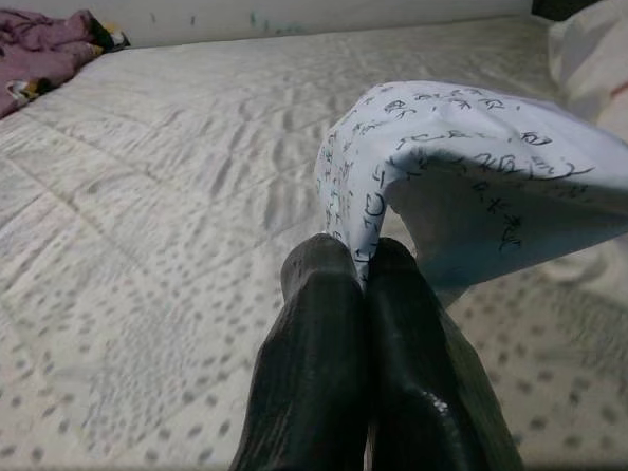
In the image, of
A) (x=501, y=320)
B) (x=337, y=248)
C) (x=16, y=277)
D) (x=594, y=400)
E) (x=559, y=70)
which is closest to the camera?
(x=337, y=248)

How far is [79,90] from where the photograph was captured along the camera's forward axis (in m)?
0.938

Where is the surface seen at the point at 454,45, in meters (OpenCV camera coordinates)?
(0.334, -0.452, 1.017)

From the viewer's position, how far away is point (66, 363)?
0.280 meters

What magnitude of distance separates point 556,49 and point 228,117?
0.514 meters

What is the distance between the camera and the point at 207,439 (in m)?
0.228

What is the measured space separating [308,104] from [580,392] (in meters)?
0.587

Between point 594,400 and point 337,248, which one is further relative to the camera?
point 594,400

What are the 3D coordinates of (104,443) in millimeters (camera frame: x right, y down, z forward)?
(-114, 113, 232)

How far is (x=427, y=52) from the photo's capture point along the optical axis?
3.201 feet

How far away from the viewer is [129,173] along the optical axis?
0.531 meters

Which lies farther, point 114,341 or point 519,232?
point 114,341

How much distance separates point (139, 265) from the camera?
0.364 m

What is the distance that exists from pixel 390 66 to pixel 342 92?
0.205m

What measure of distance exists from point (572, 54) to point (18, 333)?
0.646 metres

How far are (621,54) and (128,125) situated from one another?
0.659 meters

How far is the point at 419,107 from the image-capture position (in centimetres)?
8.4

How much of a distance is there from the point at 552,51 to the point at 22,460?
802 mm

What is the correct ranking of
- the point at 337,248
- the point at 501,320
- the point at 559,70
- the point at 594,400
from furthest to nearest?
the point at 559,70 > the point at 501,320 > the point at 594,400 > the point at 337,248

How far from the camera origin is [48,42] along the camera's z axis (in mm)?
1212

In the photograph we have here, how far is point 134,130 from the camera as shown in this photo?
67.1 centimetres

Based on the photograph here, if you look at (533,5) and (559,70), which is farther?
(533,5)

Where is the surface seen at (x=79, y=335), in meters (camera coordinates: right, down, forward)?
(-0.164, 0.070, 0.301)
